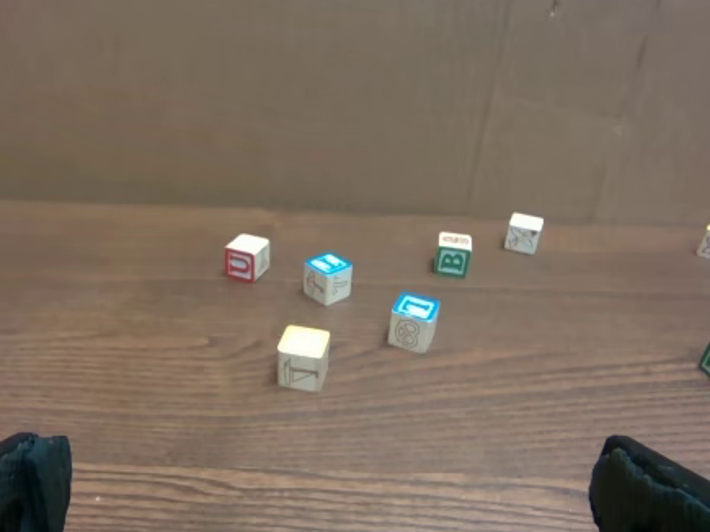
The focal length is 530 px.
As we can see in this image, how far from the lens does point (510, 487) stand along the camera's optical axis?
29.9 centimetres

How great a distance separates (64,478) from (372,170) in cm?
54.8

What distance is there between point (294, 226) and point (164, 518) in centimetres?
36.6

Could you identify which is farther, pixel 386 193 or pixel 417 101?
pixel 386 193

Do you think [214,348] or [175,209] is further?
[175,209]

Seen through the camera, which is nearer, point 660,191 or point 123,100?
point 123,100

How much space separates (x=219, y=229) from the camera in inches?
22.13

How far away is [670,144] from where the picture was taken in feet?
2.019

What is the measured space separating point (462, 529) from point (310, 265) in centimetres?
23.7

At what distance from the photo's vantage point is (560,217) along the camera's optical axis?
0.651 meters

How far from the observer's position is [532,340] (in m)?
0.426

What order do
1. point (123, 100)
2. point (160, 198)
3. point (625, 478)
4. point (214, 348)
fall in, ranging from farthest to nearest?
point (160, 198)
point (123, 100)
point (214, 348)
point (625, 478)

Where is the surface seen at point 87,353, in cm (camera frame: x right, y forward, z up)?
(-19.3, 36.4, -6.3)

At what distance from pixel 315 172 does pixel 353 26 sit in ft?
0.523

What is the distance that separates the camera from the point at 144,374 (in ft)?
1.150

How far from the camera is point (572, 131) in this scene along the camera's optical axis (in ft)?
1.975

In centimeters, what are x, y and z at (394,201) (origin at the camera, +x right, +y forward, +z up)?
(4.5, 63.7, 7.6)

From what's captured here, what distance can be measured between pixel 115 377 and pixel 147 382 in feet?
0.076

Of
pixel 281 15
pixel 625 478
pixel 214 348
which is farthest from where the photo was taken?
pixel 281 15

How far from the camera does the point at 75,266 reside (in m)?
0.469

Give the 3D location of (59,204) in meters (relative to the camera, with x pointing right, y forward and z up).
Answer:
(-0.344, 0.590, 0.072)

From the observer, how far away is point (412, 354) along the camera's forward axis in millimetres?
396

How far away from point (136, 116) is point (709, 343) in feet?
1.917
